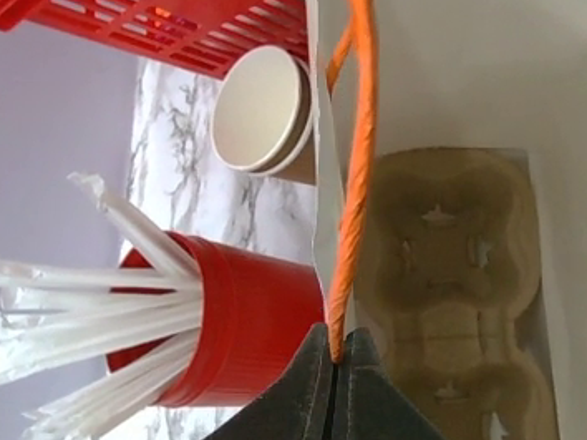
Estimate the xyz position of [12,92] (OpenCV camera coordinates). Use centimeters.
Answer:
(-27.8, -12.6, 69.1)

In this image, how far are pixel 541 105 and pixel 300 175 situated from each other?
0.184m

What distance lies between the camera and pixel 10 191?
0.676m

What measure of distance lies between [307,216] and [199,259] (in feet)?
0.581

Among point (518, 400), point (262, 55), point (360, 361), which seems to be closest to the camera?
point (360, 361)

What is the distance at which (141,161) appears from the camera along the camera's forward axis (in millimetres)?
744

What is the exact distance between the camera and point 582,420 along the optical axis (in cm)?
33.4

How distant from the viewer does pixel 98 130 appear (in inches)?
29.61

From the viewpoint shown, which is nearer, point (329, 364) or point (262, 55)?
point (329, 364)

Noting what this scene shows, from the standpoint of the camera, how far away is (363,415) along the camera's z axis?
9.1 centimetres

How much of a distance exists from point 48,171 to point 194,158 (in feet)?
0.512

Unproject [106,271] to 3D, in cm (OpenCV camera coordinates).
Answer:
(-11.8, 3.3, 42.8)

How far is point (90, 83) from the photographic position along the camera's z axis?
2.467 feet

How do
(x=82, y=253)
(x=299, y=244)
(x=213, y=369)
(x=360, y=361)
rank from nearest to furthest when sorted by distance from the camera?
1. (x=360, y=361)
2. (x=213, y=369)
3. (x=299, y=244)
4. (x=82, y=253)

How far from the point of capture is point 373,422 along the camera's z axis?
0.290ft

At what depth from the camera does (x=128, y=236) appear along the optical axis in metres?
0.405

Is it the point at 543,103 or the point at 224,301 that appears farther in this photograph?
the point at 224,301

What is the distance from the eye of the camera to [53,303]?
0.409 metres

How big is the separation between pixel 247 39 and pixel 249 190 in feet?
0.471

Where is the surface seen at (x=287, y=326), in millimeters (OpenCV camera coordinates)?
(-3, 67, 412)

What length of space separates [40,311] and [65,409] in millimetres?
72

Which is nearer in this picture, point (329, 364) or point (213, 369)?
point (329, 364)

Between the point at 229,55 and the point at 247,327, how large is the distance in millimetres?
246
